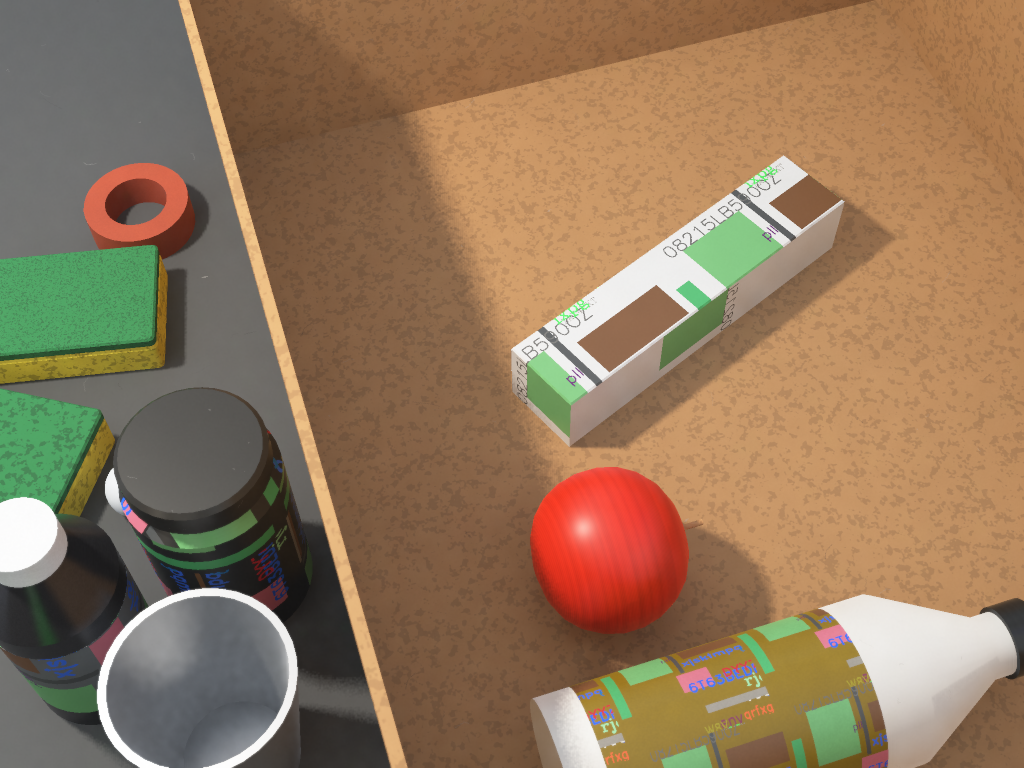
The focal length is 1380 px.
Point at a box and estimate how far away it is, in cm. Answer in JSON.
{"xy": [674, 299], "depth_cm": 65.3}
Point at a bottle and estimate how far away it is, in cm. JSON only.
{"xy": [792, 693], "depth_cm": 51.3}
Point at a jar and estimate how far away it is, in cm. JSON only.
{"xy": [213, 499], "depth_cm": 51.4}
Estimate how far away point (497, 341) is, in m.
0.687
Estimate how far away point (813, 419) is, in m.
0.659
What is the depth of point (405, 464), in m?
0.649
